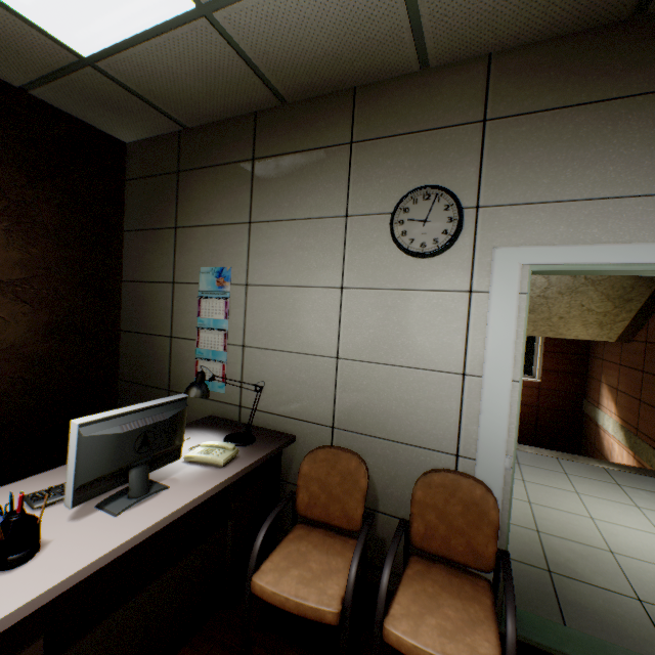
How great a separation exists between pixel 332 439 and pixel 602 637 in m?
1.89

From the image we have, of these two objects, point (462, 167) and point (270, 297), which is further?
point (270, 297)

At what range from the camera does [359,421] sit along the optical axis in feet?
7.27

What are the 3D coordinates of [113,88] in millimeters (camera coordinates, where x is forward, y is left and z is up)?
(2365, 1548, 1726)

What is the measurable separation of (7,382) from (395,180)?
3194 millimetres

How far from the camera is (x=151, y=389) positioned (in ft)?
10.1

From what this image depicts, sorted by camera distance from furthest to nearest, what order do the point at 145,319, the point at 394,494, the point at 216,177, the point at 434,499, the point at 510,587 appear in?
the point at 145,319 → the point at 216,177 → the point at 394,494 → the point at 434,499 → the point at 510,587

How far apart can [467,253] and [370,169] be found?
2.76 feet

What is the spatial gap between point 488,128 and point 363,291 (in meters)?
1.17

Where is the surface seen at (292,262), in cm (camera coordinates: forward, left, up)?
(242, 26, 48)

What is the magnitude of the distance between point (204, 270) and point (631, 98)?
2.87 meters

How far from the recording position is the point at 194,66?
2096mm

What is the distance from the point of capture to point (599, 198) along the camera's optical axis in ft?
5.46

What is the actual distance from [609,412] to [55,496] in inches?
350

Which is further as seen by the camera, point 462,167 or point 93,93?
point 93,93

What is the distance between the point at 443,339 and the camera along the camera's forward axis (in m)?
1.99

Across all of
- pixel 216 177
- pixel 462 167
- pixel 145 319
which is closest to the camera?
pixel 462 167

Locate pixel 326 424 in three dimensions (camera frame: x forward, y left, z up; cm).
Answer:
(232, 0, -68)

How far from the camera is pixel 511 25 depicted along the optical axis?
1.68 meters

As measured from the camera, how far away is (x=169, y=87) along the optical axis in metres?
2.32

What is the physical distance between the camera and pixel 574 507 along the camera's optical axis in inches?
127

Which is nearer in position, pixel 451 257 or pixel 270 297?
pixel 451 257

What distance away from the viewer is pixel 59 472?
1668 millimetres
